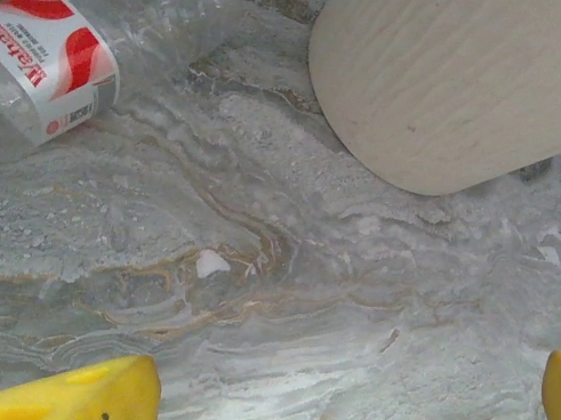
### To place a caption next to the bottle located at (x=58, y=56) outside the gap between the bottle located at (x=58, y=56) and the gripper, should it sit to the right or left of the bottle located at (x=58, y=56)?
Left

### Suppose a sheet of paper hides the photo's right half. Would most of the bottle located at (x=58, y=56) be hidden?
No

